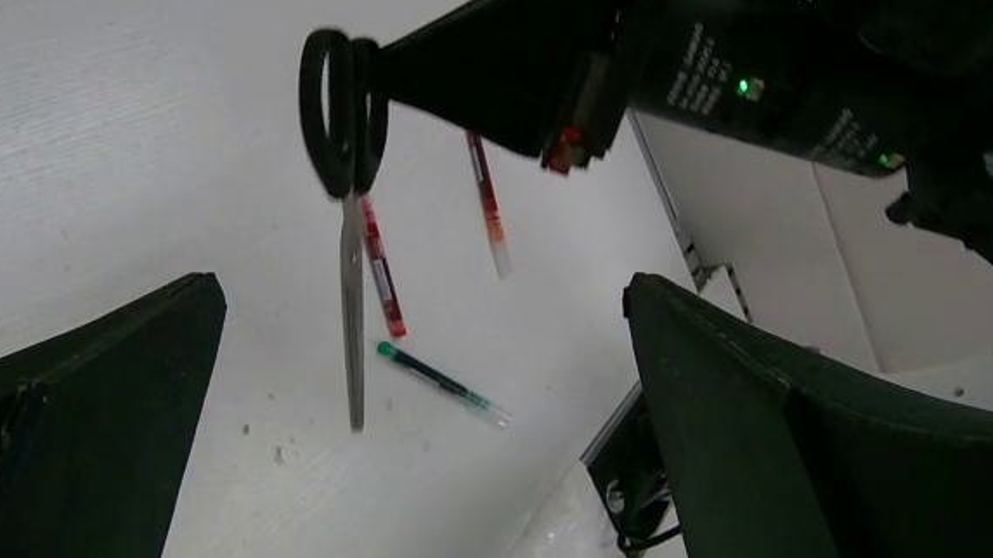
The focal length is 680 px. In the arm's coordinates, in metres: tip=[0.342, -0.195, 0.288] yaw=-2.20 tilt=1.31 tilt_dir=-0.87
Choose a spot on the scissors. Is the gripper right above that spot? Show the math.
Scissors: at (343, 129)
Spot straight below the gripper: (72, 375)
Offset right in the picture ≈ 0.031 m
Offset up in the picture ≈ 0.078 m
Picture right, in the arm's axes = (cos(yaw), sin(yaw)) = (cos(-2.20), sin(-2.20)) = (-0.589, -0.808)
Picture up, in the arm's axes = (-sin(yaw), cos(yaw)) = (0.808, -0.589)
Move = offset right × picture right + offset up × picture up = 0.031 × (-0.589, -0.808) + 0.078 × (0.808, -0.589) = (0.045, -0.071) m
New position = tip + move = (0.342, -0.195) + (0.045, -0.071) = (0.387, -0.266) m
Distance to move = √(0.045² + (-0.071)²) = 0.084 m
Lined up (within 0.02 m)? 0.084 ≥ 0.02, so no
